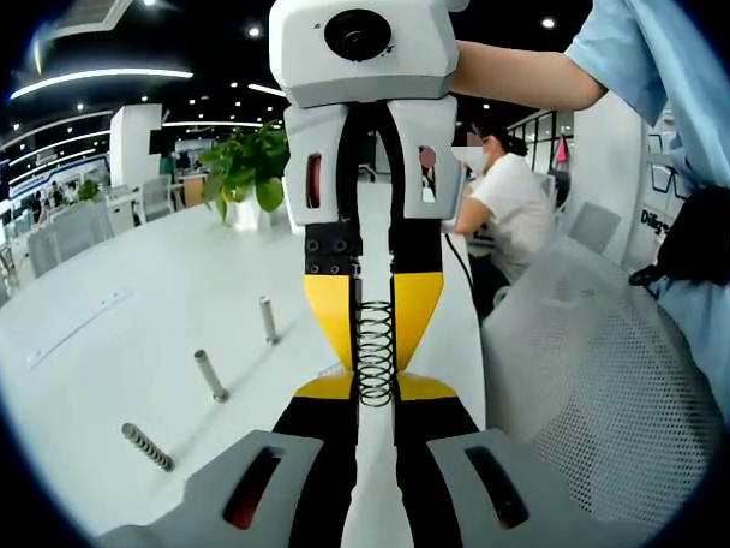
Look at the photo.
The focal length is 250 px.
Q1. Please determine how far apart the surface at (257, 391) and the spring seen at (376, 344) are.
A) 0.041 m B) 0.021 m C) 0.082 m D) 0.165 m
A1. D

Q2. Not the pixel distance, the real one: how far is the surface at (471, 317) from the surface at (316, 209)?
A) 0.297 m B) 0.632 m
A2. A

Q3. depth from camera for the spring seen at (376, 344)
A) 0.114 m B) 0.314 m C) 0.069 m D) 0.189 m
A3. A

Q4. Is the surface at (343, 231) at less than 0.05 m from the camera?
A) Yes B) No
A4. B

Q5. Which one is less deep in the scene, the surface at (531, 273) or the surface at (257, 391)?
A) the surface at (257, 391) B) the surface at (531, 273)
A5. A

